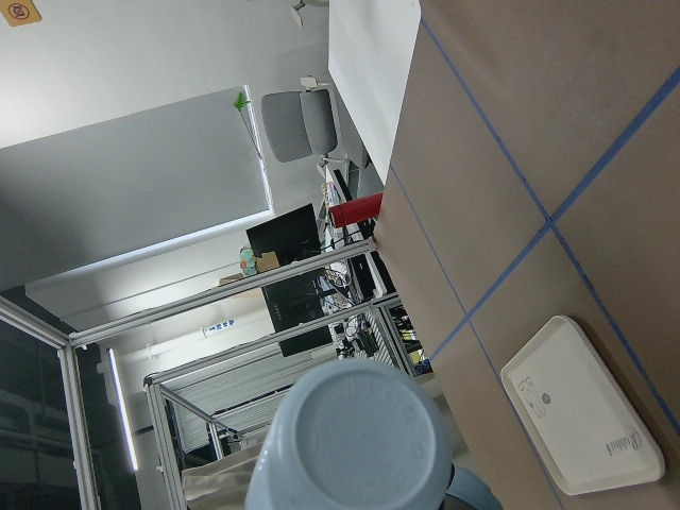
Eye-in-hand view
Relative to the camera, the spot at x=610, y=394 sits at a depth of 62 cm.
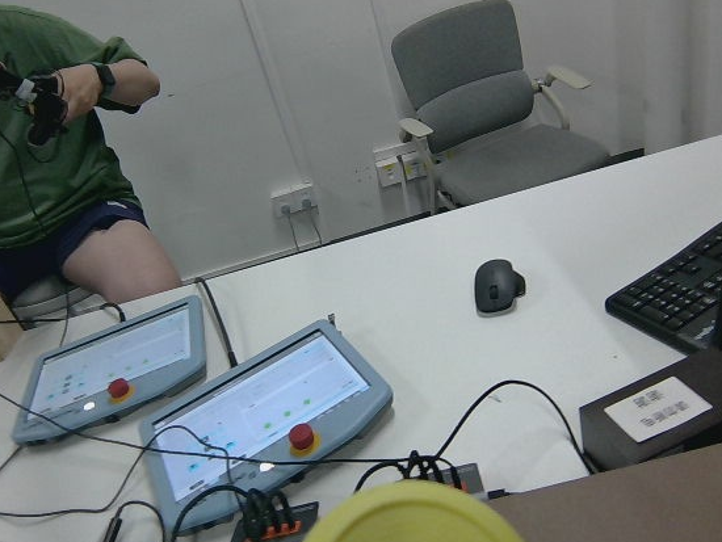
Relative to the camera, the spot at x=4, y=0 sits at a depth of 194 cm.
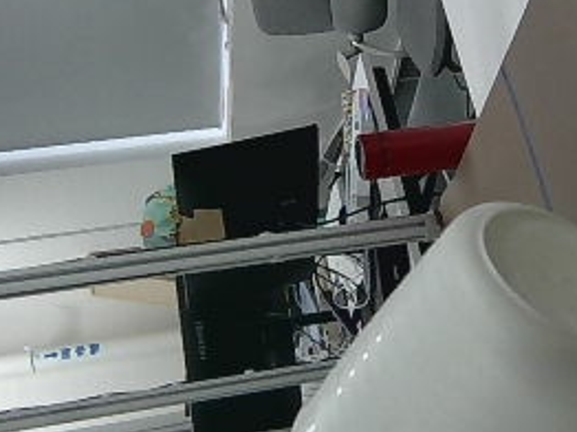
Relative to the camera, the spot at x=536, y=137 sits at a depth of 106 cm.
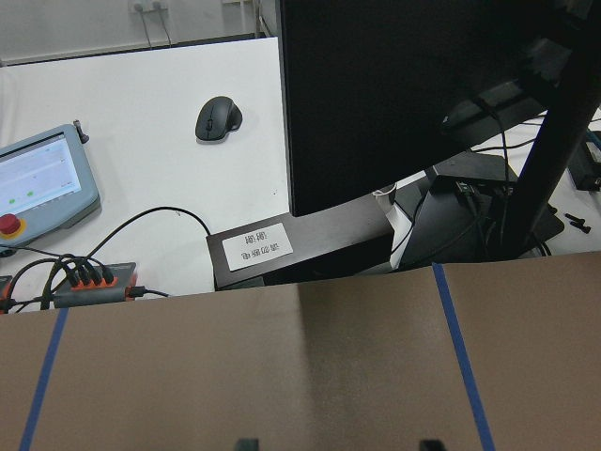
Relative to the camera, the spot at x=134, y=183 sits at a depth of 71 cm.
